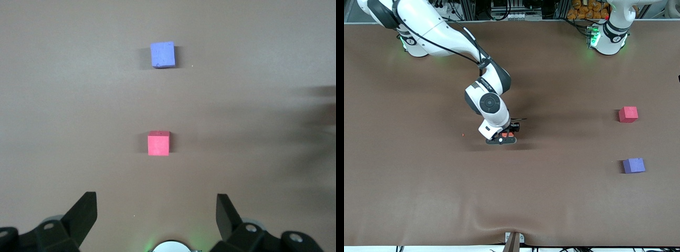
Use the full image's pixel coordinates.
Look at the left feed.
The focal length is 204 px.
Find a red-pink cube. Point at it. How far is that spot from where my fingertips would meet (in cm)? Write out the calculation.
Where the fingertips would meet: pixel (156, 205), depth ≈ 16.4 cm
Red-pink cube: pixel (159, 143), depth ≈ 58.2 cm
Forward = object depth − fingertip depth = 58.2 − 16.4 = 41.8 cm
Right of the fingertips ≈ -1.9 cm
Down from the fingertips ≈ -1.9 cm
Distance = √(forward² + right² + down²) = √(41.8² + (-1.9)² + (-1.9)²) = 41.9 cm
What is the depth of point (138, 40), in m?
0.58
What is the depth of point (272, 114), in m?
0.61
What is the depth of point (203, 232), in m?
0.70
